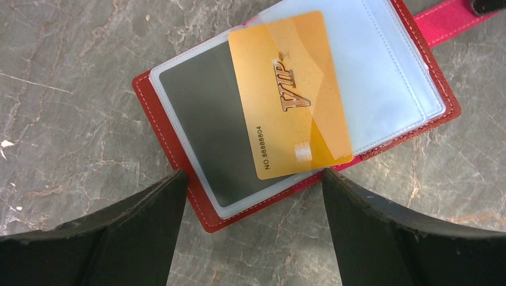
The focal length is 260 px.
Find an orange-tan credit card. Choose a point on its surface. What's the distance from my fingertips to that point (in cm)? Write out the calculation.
Where the fingertips would meet: pixel (253, 176), depth: about 14.9 cm
Orange-tan credit card: pixel (280, 49), depth: about 14.3 cm
Ahead = object depth - fingertip depth = 14.3 - 14.9 = -0.6 cm
Right of the fingertips: about 1.5 cm
Down from the fingertips: about -7.1 cm
Total distance = sqrt(ahead^2 + right^2 + down^2) = sqrt((-0.6)^2 + 1.5^2 + (-7.1)^2) = 7.3 cm
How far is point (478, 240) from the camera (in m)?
0.044
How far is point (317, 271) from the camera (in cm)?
15.3
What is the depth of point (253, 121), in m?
0.144
